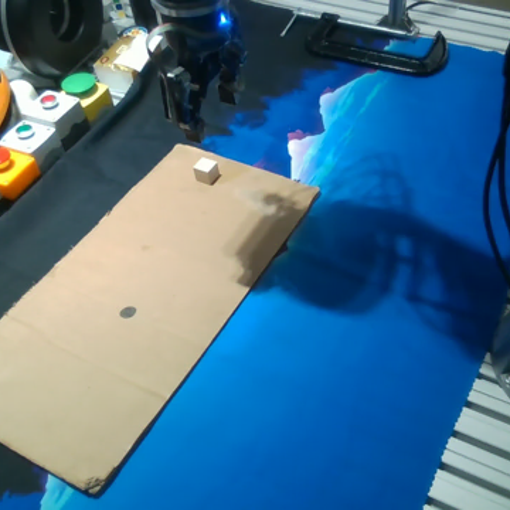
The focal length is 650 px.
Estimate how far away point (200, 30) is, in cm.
71.5
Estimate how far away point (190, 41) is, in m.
0.724
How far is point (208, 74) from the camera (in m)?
0.769
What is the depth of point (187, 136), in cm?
80.7
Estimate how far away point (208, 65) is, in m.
0.763
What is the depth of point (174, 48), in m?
0.739
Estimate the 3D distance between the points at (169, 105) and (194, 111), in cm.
3.2
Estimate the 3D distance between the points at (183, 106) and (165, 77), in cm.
3.9
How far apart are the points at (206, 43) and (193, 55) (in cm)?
2.7
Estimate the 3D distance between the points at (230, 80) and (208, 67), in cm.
8.1
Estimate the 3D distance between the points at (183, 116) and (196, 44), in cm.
8.4
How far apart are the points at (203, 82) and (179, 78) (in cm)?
4.4
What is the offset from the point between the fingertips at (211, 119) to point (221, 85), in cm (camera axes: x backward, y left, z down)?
-1.0, -1.2, -4.7
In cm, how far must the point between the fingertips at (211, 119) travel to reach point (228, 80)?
5.6
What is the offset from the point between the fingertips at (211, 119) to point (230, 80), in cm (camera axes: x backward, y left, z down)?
0.4, -2.4, -5.0
